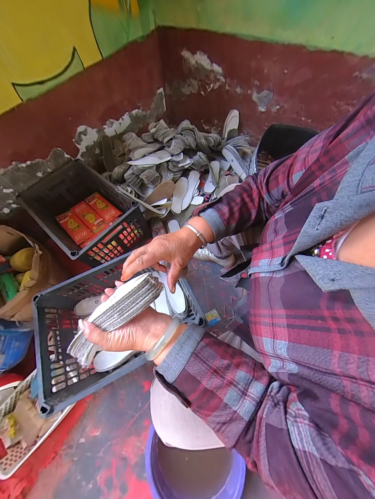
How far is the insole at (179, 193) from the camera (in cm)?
82.0
